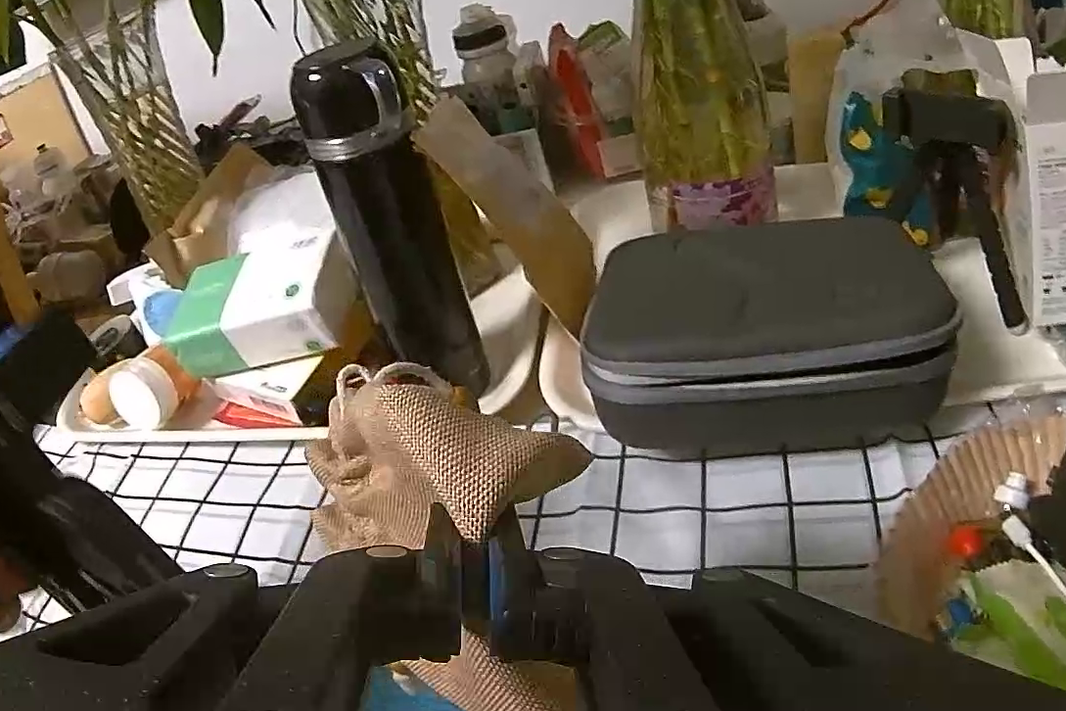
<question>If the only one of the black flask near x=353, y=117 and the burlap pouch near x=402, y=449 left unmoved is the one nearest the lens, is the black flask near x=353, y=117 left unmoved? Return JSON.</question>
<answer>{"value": "no"}</answer>
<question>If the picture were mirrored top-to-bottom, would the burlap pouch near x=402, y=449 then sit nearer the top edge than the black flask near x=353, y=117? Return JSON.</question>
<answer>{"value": "yes"}</answer>
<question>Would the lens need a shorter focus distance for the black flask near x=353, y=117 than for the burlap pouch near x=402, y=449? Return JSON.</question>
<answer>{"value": "no"}</answer>
